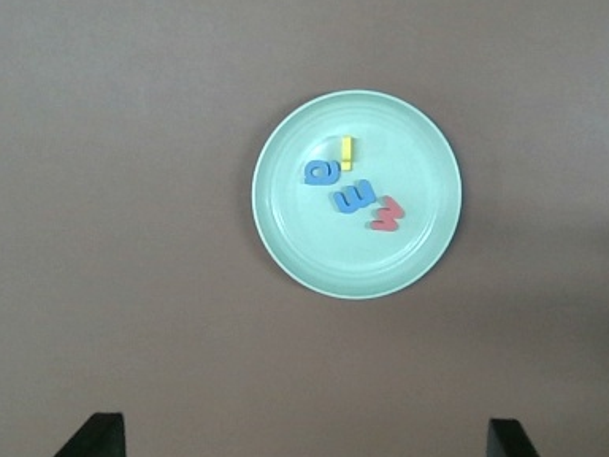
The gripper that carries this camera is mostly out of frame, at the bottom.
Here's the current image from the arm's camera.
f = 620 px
Under 0.6 m from my fingertips to the round pale mint-green plate at (325, 248)? (yes/no)
Yes.
